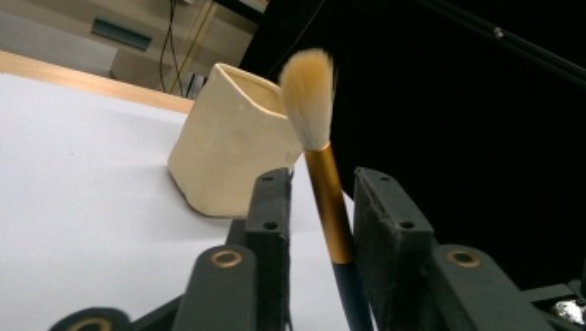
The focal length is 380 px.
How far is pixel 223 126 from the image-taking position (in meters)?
0.28

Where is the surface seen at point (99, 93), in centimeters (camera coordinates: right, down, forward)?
(-20.5, -7.6, 39.3)

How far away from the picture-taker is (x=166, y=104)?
51.7 centimetres

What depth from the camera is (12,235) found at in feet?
0.67

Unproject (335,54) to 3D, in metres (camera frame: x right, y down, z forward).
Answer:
(0.149, -0.393, 1.344)

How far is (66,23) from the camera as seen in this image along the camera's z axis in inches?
49.77

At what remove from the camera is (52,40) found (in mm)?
1896

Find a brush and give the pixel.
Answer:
(331, 212)

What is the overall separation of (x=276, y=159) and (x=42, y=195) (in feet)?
0.55

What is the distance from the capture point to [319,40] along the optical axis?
54.21 inches

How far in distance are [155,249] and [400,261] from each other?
0.21 metres

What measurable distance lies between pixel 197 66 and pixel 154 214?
1.46 metres

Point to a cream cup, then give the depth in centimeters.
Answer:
[230,145], 28.3 centimeters

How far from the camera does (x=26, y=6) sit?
3.853 feet

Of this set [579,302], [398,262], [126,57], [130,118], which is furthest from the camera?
[126,57]

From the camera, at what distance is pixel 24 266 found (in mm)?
193

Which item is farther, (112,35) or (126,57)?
(126,57)

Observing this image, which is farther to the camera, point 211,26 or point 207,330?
point 211,26

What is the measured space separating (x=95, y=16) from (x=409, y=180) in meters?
1.20
